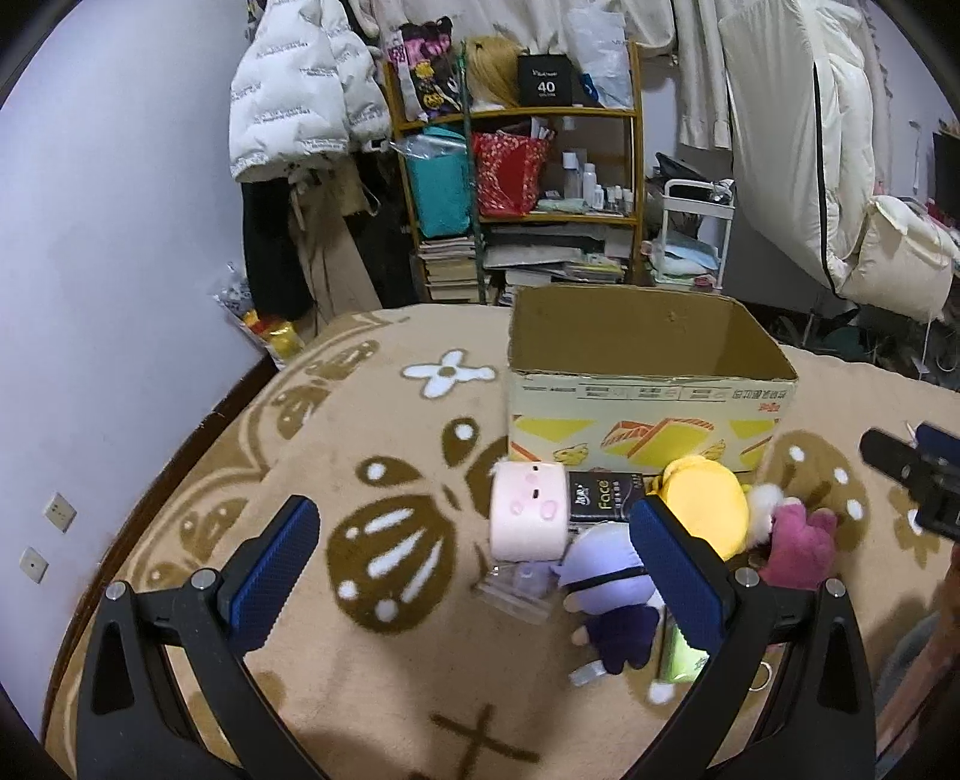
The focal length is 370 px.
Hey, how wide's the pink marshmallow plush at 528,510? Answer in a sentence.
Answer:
To grasp the pink marshmallow plush at 528,510, the gripper must open about 5.3 cm.
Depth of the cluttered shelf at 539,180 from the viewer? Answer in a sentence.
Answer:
The estimated depth of the cluttered shelf from the camera is 95.1 cm.
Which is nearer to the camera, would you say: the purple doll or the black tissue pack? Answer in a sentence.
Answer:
Between the purple doll and the black tissue pack, the lens is nearest to the purple doll.
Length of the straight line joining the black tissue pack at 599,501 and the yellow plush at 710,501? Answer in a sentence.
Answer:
The 3D distance between the black tissue pack and the yellow plush at 710,501 comes to 8.9 cm.
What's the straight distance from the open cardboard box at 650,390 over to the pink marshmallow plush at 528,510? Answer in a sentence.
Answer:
The Euclidean distance from the open cardboard box to the pink marshmallow plush at 528,510 measures 11.5 cm.
